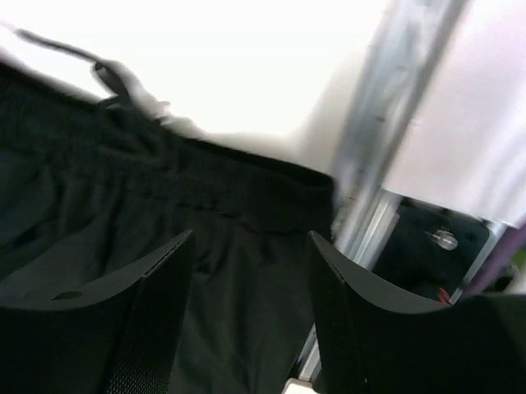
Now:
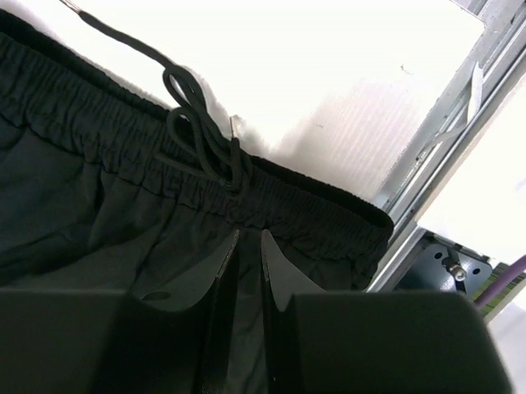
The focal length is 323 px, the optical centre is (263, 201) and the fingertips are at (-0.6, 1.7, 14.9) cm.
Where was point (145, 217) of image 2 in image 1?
[100, 207]
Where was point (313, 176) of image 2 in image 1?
[258, 153]
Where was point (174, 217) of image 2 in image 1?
[126, 204]
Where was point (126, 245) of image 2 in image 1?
[87, 234]
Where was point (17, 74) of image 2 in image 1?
out of view
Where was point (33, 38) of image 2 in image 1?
out of view
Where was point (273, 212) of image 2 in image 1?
[214, 189]
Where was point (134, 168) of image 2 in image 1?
[82, 162]
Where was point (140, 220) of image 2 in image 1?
[97, 210]
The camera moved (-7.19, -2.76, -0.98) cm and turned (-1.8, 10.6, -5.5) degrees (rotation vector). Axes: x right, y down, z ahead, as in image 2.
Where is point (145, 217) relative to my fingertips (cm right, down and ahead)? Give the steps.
Match in image 1: (100, 207)
Lens distortion: small
Without the rotation = (100, 207) rotated by (1.8, -10.6, 5.5) degrees = (17, 176)
Disparity in x = 17 - 145 = -128 px
Pixels from centre = 17 - 263 = -246 px
Depth = (focal length × move right - pixels from centre × move ahead) / disparity = (323 × (-7.19) - (-246) × (-0.98)) / (-128) = (-2322.37 - 241.08) / (-128) = -2563.45 / (-128) = 20.0 cm
Right of the camera = (x - centre x) × depth / focal length = (145 - 263) × 20.0 / 323 = -7.3 cm
Down from the camera = (y - centre y) × depth / focal length = (217 - 201) × 20.0 / 323 = 1.0 cm
From the fingertips = (right, down, depth) - fingertips = (-7.3, 1.0, 20.0) - (-0.6, 1.7, 14.9) = (-6.7, -0.7, 5.1) cm
Between the fingers? no
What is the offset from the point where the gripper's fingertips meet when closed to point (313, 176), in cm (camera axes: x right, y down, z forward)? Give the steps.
Match in image 1: (258, 153)
Lens distortion: small
Without the rotation = (258, 153) rotated by (1.8, -10.6, 5.5) degrees = (203, 138)
Disparity in x = 203 - 313 = -110 px
Pixels from centre = 203 - 263 = -60 px
Depth = (focal length × move right - pixels from centre × move ahead) / disparity = (323 × (-7.19) - (-60) × (-0.98)) / (-110) = (-2322.37 - 58.8) / (-110) = -2381.17 / (-110) = 21.6 cm
Right of the camera = (x - centre x) × depth / focal length = (313 - 263) × 21.6 / 323 = 3.3 cm
Down from the camera = (y - centre y) × depth / focal length = (176 - 201) × 21.6 / 323 = -1.7 cm
From the fingertips = (right, down, depth) - fingertips = (3.3, -1.7, 21.6) - (-0.6, 1.7, 14.9) = (3.9, -3.4, 6.7) cm
Between the fingers? no
